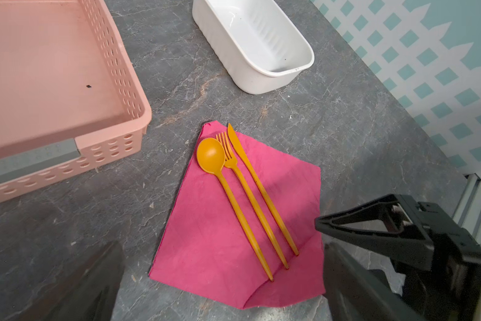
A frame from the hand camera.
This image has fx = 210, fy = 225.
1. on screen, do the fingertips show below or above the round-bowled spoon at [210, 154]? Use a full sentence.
The fingertips appear below the round-bowled spoon at [210, 154] in the camera image.
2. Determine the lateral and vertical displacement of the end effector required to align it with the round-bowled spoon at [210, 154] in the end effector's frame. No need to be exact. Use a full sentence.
The sideways and vertical offset from the gripper's axis to the round-bowled spoon at [210, 154] is 1 cm left and 6 cm down.
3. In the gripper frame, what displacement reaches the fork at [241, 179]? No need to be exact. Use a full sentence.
The fingertips will meet the fork at [241, 179] after a gripper-frame move of 3 cm right, 9 cm down and 17 cm forward.
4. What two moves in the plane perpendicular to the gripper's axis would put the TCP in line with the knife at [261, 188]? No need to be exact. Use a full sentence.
The sideways and vertical offset from the gripper's axis to the knife at [261, 188] is 6 cm right and 10 cm down.
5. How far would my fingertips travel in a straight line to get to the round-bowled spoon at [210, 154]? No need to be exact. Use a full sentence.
The round-bowled spoon at [210, 154] is located 18 cm from the end effector's fingertips.
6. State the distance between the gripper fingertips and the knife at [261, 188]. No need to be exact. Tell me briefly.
Distance from the fingertips to the knife at [261, 188]: 20 cm.
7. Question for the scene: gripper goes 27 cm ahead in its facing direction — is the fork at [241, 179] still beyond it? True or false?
false
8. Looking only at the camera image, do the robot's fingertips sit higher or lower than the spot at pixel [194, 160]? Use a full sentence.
In the camera image, the robot's fingertips appear lower than the spot at pixel [194, 160].
